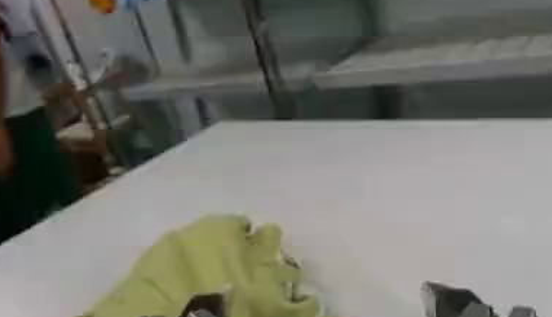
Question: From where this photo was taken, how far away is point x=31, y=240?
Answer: I'd estimate 0.575 m.

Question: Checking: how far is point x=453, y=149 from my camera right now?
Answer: It's roughly 0.451 m from the lens.

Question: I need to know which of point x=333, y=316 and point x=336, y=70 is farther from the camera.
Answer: Point x=336, y=70 is the more distant one.

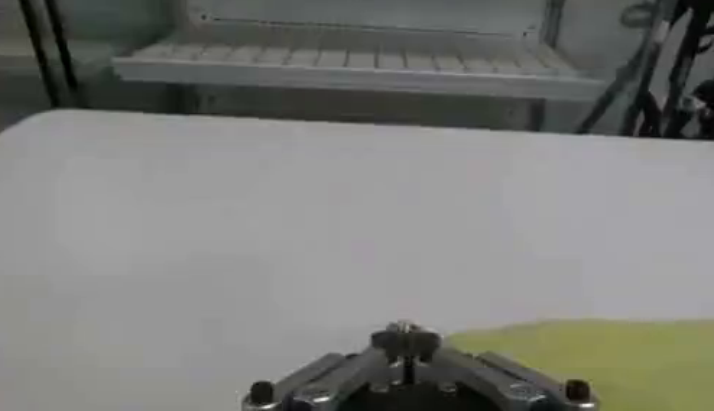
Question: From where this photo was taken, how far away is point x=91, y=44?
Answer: I'd estimate 0.844 m.

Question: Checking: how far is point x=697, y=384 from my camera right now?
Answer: It's roughly 0.202 m from the lens.

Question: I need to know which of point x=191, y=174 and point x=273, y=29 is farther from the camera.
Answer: Point x=273, y=29 is the more distant one.

